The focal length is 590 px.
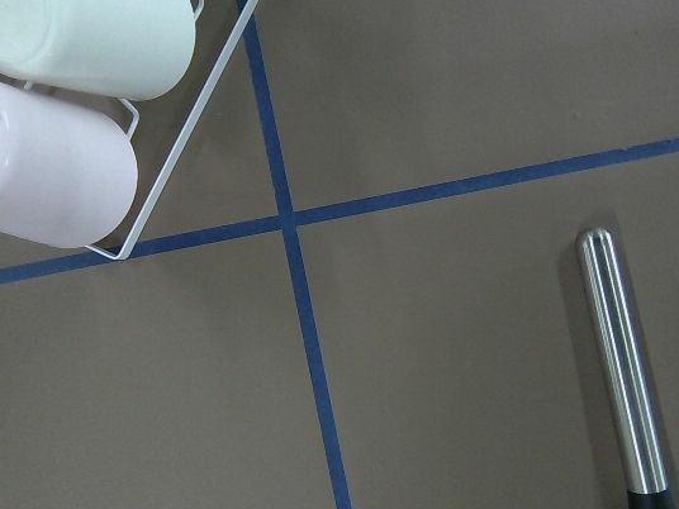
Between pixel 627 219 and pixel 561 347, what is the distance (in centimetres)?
9.8

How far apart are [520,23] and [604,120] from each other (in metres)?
0.09

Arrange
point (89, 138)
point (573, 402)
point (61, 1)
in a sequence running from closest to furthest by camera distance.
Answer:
point (61, 1), point (89, 138), point (573, 402)

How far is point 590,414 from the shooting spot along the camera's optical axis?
1.279 feet

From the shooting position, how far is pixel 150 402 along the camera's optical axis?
1.293 ft

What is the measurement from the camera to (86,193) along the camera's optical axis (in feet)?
0.92

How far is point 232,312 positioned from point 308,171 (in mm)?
107

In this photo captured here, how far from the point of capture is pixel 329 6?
0.40 m

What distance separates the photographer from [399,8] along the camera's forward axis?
39.8 centimetres

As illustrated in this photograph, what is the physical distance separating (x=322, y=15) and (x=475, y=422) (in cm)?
29.2

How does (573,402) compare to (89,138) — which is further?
(573,402)

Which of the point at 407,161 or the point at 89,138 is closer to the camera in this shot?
the point at 89,138

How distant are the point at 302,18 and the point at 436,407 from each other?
0.28m

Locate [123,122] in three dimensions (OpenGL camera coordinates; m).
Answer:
(-0.142, 0.087, -0.396)

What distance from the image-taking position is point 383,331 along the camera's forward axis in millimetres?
393

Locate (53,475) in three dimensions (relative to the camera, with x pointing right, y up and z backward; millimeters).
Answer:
(-189, -146, -394)

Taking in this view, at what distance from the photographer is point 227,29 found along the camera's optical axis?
399 mm

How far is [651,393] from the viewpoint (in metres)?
0.39

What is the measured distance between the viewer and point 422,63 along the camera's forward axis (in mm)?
397

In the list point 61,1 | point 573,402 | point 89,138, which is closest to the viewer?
point 61,1

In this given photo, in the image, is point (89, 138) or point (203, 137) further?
point (203, 137)

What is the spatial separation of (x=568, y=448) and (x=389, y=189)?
213 mm

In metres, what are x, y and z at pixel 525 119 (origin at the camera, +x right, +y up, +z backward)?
(0.125, 0.091, -0.395)
